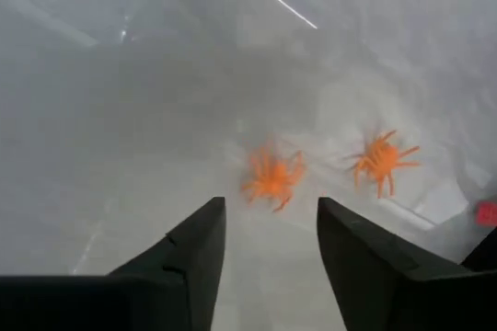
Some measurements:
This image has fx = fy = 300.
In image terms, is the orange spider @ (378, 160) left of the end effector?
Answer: No
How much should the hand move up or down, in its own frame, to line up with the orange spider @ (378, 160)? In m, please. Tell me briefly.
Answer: A correction of 0.006 metres up.
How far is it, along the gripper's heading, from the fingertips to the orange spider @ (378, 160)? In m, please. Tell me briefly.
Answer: Roughly 0.041 metres.
